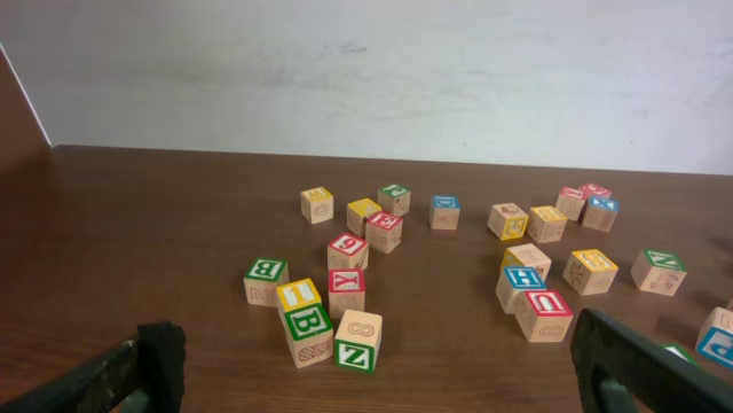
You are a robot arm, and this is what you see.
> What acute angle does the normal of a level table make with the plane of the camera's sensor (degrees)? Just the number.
30
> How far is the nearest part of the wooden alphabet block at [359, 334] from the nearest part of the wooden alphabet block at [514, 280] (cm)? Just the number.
12
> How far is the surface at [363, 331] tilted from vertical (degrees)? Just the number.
89
